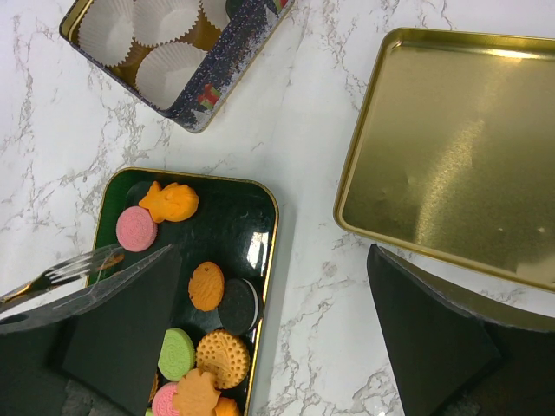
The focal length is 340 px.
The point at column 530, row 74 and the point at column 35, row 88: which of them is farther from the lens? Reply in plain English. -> That's the point at column 35, row 88.
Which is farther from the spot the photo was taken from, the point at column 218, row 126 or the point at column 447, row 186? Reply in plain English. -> Looks like the point at column 218, row 126.
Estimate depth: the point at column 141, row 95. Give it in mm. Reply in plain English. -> Looks like 316mm.
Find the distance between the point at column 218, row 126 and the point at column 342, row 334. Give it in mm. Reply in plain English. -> Roughly 221mm.
